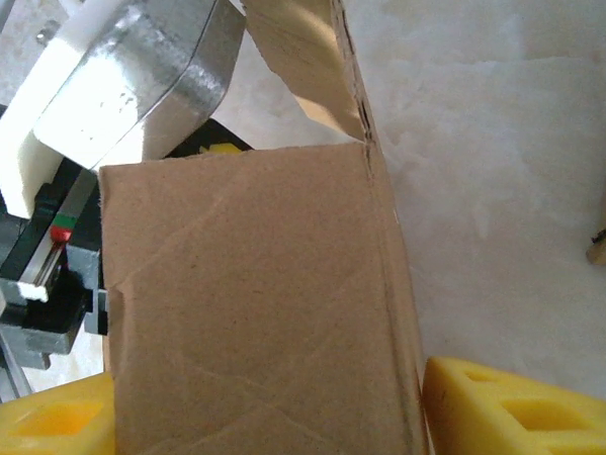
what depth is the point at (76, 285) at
Approximately 124 millimetres.
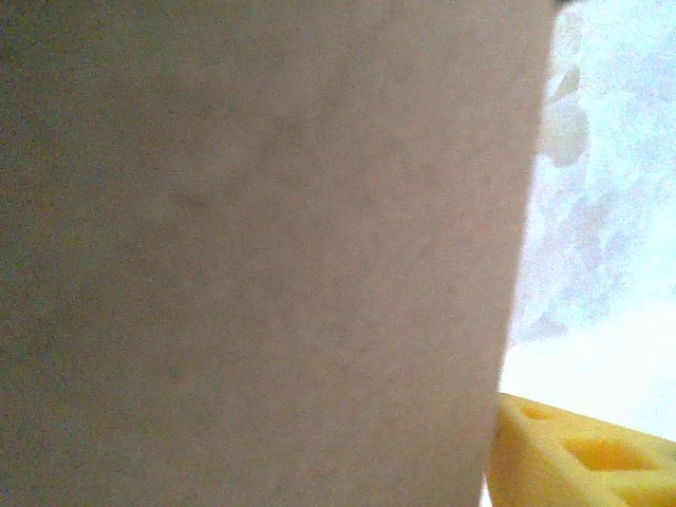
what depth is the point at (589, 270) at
Approximately 197 millimetres.
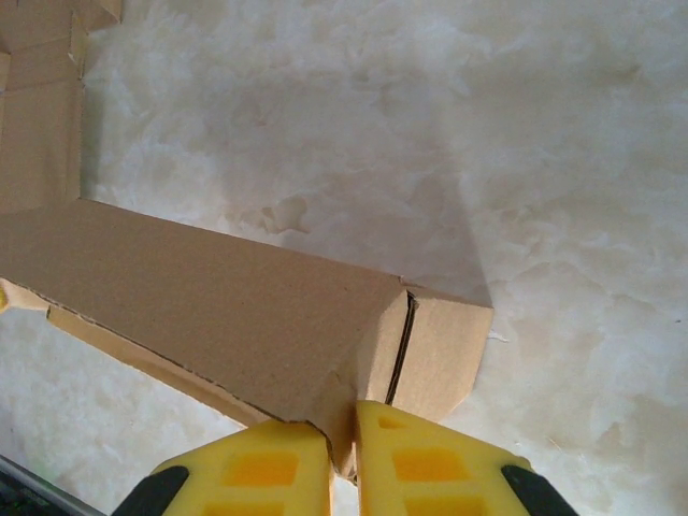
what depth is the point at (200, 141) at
Approximately 353 millimetres.
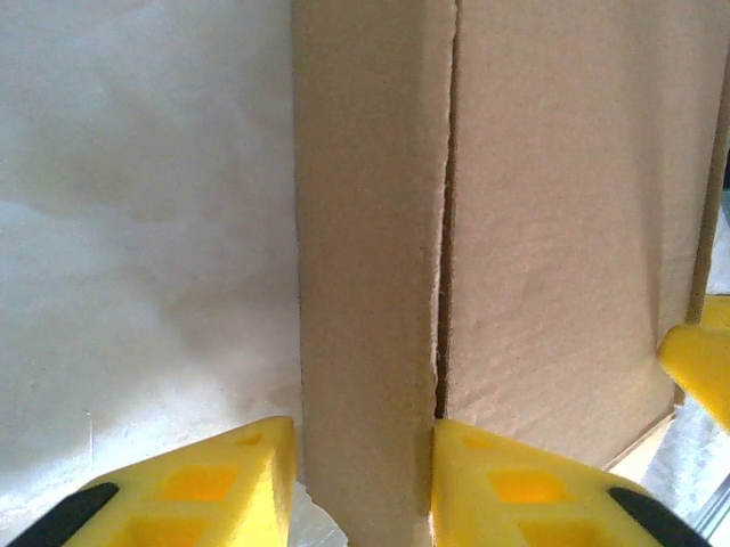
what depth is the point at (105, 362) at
Approximately 97 millimetres.
